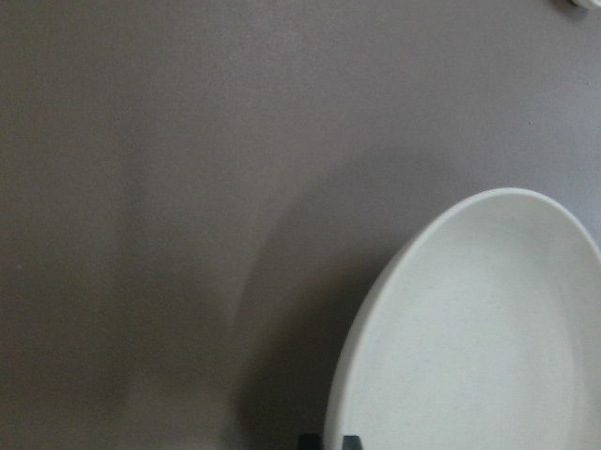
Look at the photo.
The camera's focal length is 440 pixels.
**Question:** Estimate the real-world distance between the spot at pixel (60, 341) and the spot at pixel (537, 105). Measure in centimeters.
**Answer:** Taking depth into account, the spot at pixel (60, 341) and the spot at pixel (537, 105) are 28.8 centimetres apart.

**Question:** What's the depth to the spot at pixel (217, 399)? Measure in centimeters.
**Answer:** Along the camera's viewing axis, the spot at pixel (217, 399) is 15.5 centimetres out.

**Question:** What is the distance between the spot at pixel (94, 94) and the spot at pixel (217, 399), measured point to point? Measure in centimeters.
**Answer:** Measured point to point, the spot at pixel (94, 94) and the spot at pixel (217, 399) are 11.0 centimetres apart.

